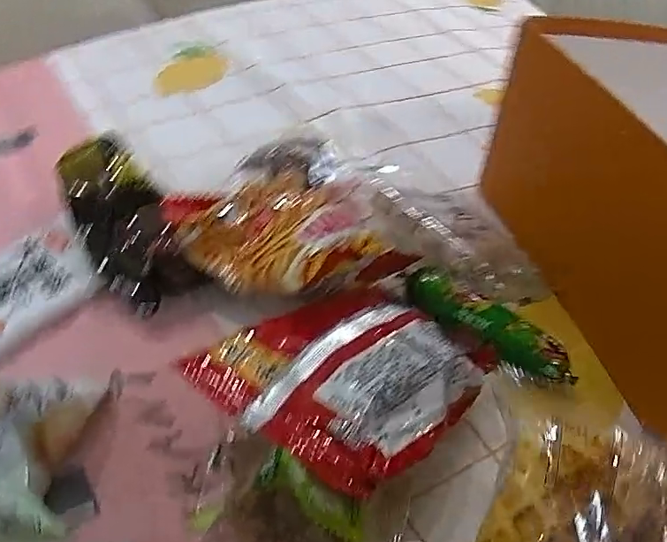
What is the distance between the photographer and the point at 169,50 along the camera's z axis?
1.645 ft

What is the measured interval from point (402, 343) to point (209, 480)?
94mm

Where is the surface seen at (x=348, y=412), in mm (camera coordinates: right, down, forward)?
(5, 49, 228)

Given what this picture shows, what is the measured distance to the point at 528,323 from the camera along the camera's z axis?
306mm

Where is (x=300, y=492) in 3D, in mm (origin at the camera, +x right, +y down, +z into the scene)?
(-11, 77, 221)

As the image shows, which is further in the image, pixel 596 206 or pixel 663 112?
pixel 663 112

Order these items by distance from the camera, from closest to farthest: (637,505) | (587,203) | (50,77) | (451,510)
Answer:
1. (637,505)
2. (451,510)
3. (587,203)
4. (50,77)

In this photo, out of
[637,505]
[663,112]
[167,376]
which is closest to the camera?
[637,505]

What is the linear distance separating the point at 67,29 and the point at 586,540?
0.57m

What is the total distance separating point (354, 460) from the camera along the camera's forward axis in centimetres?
22.2

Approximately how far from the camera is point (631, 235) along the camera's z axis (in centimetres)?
28.6

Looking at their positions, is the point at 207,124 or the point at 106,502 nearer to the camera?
the point at 106,502

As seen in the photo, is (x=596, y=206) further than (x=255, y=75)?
No

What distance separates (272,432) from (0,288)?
0.17 m

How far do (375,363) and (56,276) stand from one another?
17.0 cm

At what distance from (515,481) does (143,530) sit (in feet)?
0.49

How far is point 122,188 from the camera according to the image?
0.999 feet

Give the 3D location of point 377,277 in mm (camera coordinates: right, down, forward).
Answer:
(20, 3, 307)

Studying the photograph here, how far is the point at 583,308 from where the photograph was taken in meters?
0.33

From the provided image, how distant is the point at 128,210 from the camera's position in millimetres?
304

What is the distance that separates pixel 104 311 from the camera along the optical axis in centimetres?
30.6

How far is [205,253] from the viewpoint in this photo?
0.30 m

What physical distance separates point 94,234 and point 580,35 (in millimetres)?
279
